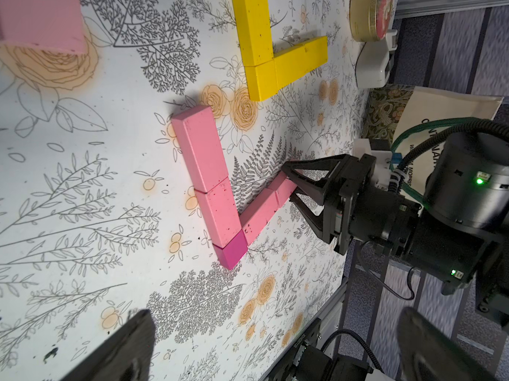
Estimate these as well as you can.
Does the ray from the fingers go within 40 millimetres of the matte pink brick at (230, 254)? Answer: no
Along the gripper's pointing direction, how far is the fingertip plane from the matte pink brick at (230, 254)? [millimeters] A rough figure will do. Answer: 126 millimetres
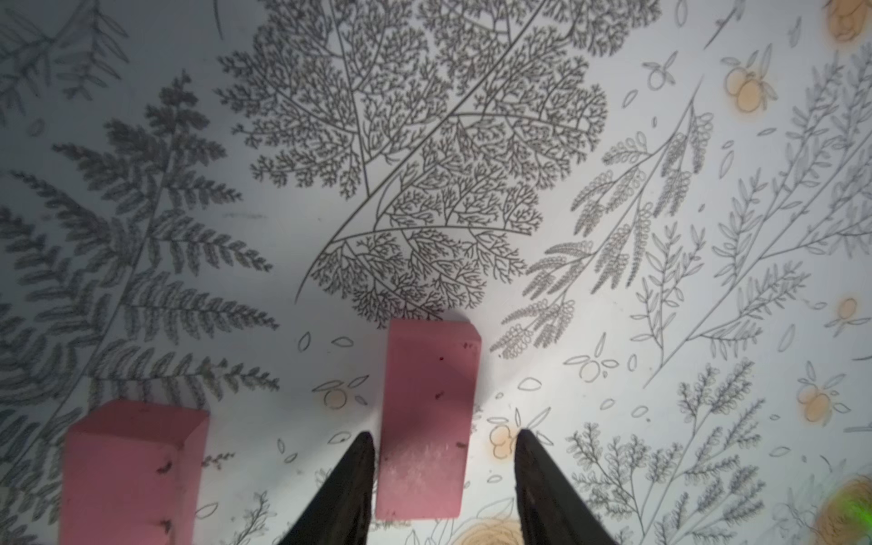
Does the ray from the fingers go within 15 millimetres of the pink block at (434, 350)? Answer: no
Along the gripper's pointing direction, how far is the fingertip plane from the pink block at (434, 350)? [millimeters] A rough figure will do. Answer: 7 millimetres
